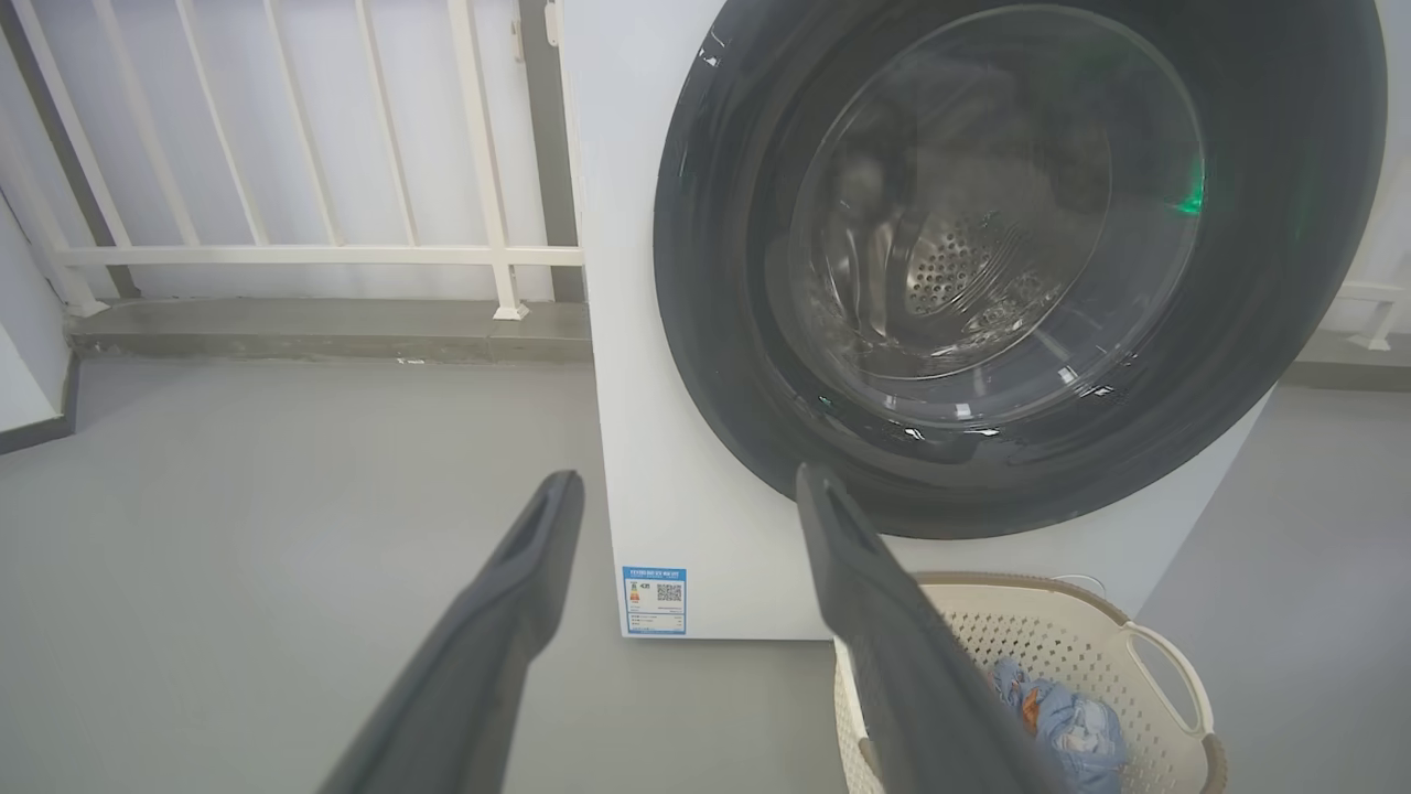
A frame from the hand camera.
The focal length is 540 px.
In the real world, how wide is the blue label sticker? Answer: ~6.5 centimeters
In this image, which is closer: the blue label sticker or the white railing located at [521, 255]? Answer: The blue label sticker
